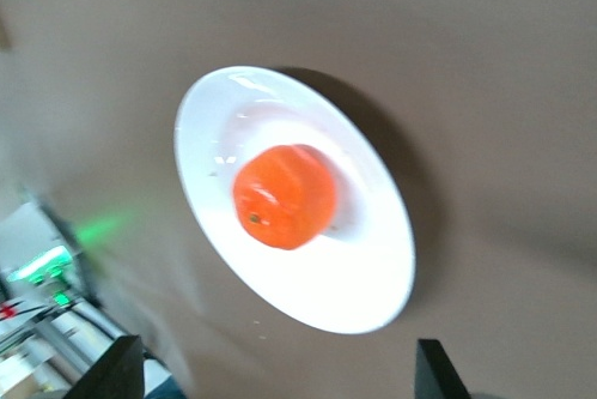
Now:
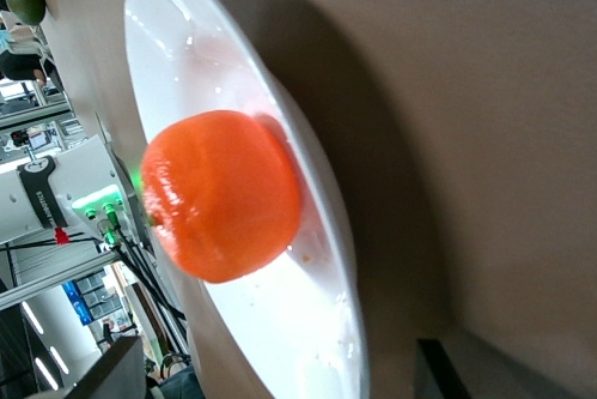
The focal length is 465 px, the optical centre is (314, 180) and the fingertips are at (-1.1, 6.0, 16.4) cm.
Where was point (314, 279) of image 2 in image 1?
[342, 240]
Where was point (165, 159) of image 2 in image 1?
[259, 179]
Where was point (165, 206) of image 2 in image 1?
[266, 206]
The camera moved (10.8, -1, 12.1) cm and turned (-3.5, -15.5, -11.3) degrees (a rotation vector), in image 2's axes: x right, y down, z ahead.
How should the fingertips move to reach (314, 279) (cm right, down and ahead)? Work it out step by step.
In image 1: (342, 240)
Lens distortion: small
Corrected for the turn = (342, 240) rotated by (3.5, 15.5, 11.3) degrees = (462, 231)
Disparity in x = 462 - 314 = 148 px
Pixels from centre = 462 - 314 = 148 px
Depth = (focal length × move right - pixels from centre × move ahead) / disparity = (465 × 10.8 - 148 × 12.1) / 148 = (5022 - 1790.8) / 148 = 3231.2 / 148 = 21.8 cm
Right of the camera = (x - centre x) × depth / focal length = (314 - 314) × 21.8 / 465 = 0.0 cm
Down from the camera = (y - centre y) × depth / focal length = (279 - 180) × 21.8 / 465 = 4.6 cm
Offset = (right, down, depth) - fingertips = (0.0, 4.6, 21.8) - (-1.1, 6.0, 16.4) = (1.1, -1.4, 5.4) cm
Is that point where the fingertips would close? no
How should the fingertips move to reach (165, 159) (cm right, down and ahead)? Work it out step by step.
In image 1: (259, 179)
Lens distortion: small
Corrected for the turn = (259, 179) rotated by (3.5, 15.5, 11.3) degrees = (389, 152)
Disparity in x = 389 - 165 = 224 px
Pixels from centre = 389 - 314 = 75 px
Depth = (focal length × move right - pixels from centre × move ahead) / disparity = (465 × 10.8 - 75 × 12.1) / 224 = (5022 - 907.5) / 224 = 4114.5 / 224 = 18.4 cm
Right of the camera = (x - centre x) × depth / focal length = (165 - 314) × 18.4 / 465 = -5.9 cm
Down from the camera = (y - centre y) × depth / focal length = (159 - 180) × 18.4 / 465 = -0.8 cm
Offset = (right, down, depth) - fingertips = (-5.9, -0.8, 18.4) - (-1.1, 6.0, 16.4) = (-4.8, -6.8, 2.0) cm
Is that point where the fingertips would close? no
